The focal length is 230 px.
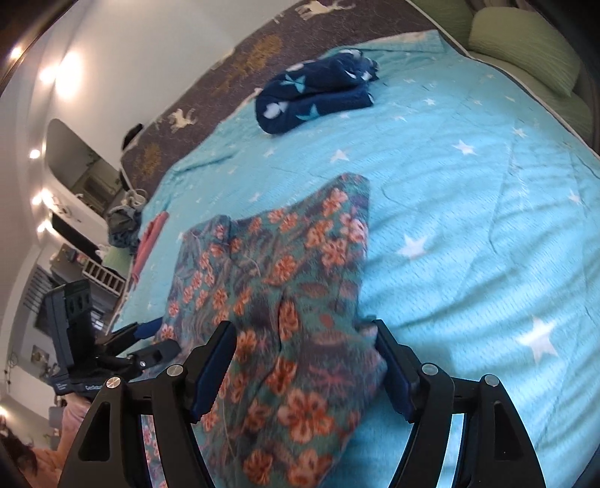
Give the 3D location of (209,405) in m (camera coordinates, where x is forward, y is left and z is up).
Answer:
(0.068, 0.034, -0.051)

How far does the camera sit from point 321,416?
6.7cm

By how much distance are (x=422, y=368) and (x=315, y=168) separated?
213 mm

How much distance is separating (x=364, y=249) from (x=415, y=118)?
9.10 inches

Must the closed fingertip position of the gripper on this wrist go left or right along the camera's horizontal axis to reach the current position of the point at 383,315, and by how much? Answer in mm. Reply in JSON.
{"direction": "right", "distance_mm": 42}

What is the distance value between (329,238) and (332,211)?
0.02 metres

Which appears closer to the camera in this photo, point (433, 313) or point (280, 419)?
point (280, 419)

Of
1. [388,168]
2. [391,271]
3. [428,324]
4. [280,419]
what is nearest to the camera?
[280,419]

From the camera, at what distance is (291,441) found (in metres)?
0.07

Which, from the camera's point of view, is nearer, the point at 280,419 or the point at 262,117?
the point at 280,419

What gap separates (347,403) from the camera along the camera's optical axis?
0.07m

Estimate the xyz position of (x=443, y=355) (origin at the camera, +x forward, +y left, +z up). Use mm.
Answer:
(89, -67, -43)

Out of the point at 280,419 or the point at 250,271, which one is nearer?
the point at 280,419

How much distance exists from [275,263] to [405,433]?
0.396 feet

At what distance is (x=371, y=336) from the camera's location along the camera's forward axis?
9.4 centimetres

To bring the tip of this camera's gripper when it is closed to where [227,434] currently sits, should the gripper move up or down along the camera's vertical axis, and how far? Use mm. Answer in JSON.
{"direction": "down", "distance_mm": 47}

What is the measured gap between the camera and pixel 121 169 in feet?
3.93

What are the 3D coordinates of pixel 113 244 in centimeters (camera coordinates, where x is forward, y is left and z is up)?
(112.2, 120.4, 12.4)

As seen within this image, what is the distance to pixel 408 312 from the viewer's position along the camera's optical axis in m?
0.11

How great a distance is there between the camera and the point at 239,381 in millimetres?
105

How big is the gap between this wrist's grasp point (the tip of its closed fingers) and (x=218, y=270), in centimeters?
9.2

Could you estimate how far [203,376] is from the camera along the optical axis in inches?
2.77

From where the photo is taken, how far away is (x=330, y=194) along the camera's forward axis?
14.9 cm

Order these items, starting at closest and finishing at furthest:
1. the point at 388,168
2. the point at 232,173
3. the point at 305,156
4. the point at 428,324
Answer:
the point at 428,324 → the point at 388,168 → the point at 305,156 → the point at 232,173

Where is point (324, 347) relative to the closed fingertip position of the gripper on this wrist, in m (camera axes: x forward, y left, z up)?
(-0.047, -0.007, 0.006)

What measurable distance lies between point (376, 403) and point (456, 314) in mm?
60

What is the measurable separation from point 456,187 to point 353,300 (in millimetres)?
126
